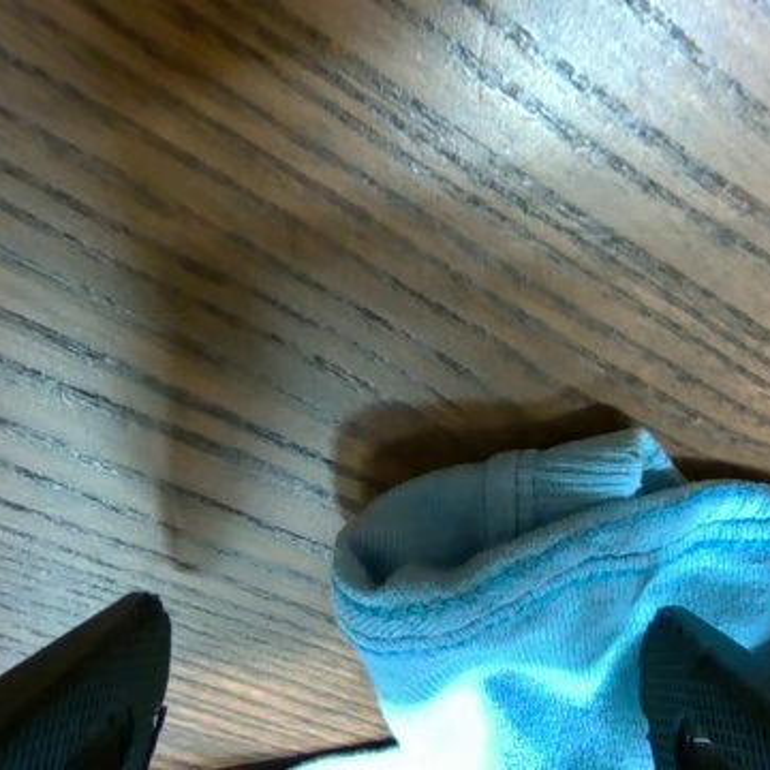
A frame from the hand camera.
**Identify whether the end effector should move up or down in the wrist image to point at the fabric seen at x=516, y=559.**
up

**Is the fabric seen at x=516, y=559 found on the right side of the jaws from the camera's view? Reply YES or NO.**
YES

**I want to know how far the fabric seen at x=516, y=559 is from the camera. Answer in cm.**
roughly 8.7 cm

